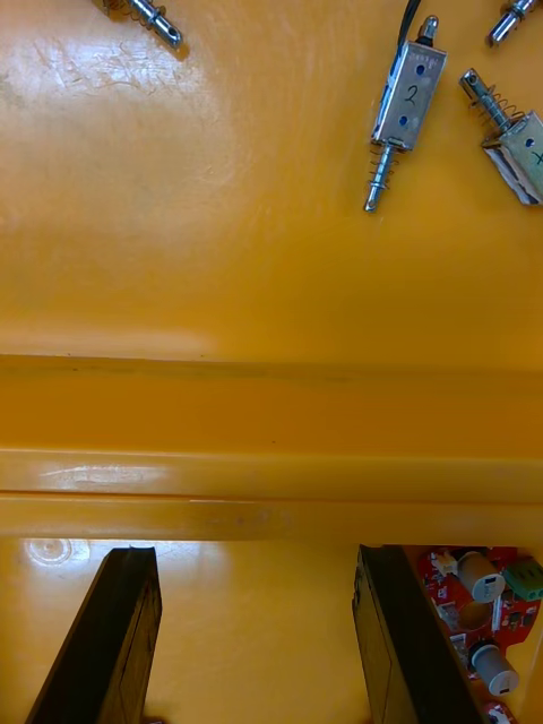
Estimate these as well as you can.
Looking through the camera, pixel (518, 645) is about 232 mm away.
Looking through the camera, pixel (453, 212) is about 169 mm away.
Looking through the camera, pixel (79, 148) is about 161 mm away.
